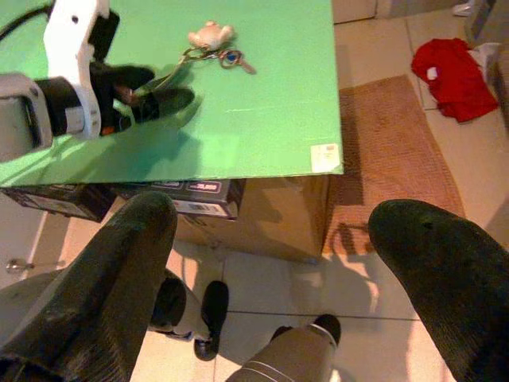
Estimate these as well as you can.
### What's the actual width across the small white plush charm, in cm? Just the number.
3.0

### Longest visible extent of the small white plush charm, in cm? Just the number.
4.4

